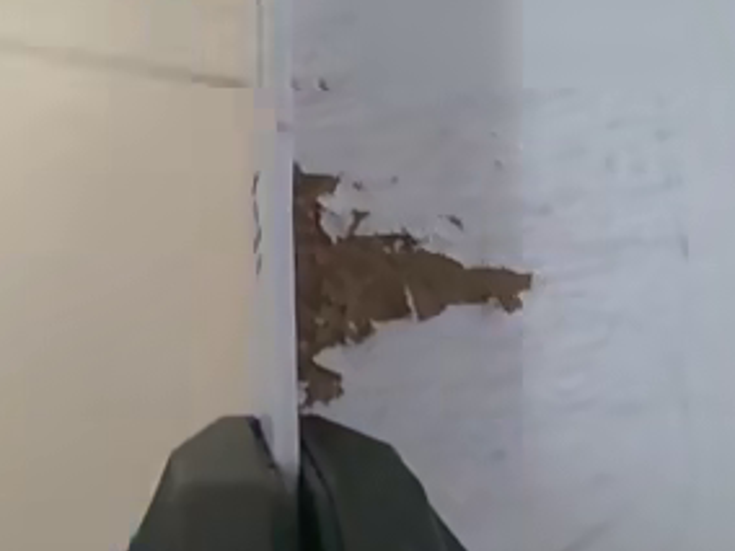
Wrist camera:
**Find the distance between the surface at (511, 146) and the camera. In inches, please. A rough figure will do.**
Approx. 6 inches.

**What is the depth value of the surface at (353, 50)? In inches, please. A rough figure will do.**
Approx. 6 inches.

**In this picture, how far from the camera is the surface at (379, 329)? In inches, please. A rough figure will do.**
Approx. 5 inches.

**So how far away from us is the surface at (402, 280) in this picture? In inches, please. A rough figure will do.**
Approx. 5 inches.

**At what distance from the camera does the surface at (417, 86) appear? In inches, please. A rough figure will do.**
Approx. 6 inches.

